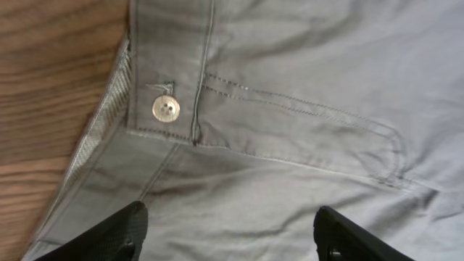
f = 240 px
[INFO] the grey cloth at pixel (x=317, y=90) left-right relation to gripper: Right
